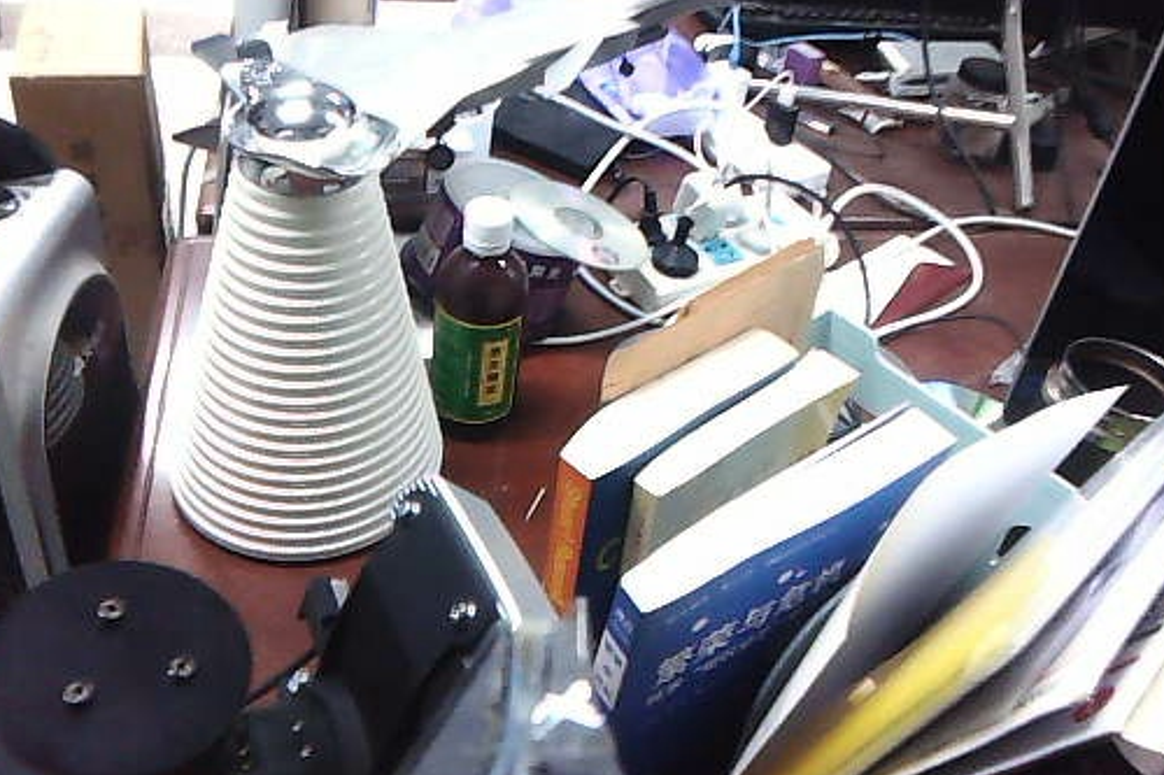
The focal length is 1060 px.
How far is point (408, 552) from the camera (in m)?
0.328
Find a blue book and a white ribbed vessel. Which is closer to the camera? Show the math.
Blue book: pixel (704, 617), depth ≈ 40.2 cm
White ribbed vessel: pixel (315, 420), depth ≈ 60.6 cm
Depths: 40.2 < 60.6
Closer to the camera: blue book
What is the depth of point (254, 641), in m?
0.601
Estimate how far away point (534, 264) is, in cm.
77.4
